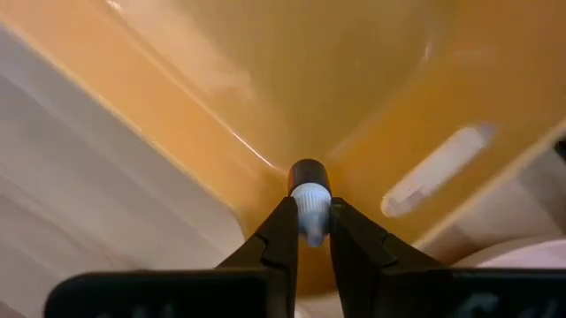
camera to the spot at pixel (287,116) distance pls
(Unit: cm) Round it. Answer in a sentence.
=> It's roughly 15 cm from the lens.
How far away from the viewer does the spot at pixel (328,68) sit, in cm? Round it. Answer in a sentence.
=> I'd say 14 cm.
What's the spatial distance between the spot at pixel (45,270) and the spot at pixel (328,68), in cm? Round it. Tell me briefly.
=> Best guess: 21 cm.
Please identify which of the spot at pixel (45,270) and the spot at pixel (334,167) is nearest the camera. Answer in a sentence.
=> The spot at pixel (334,167) is nearer.
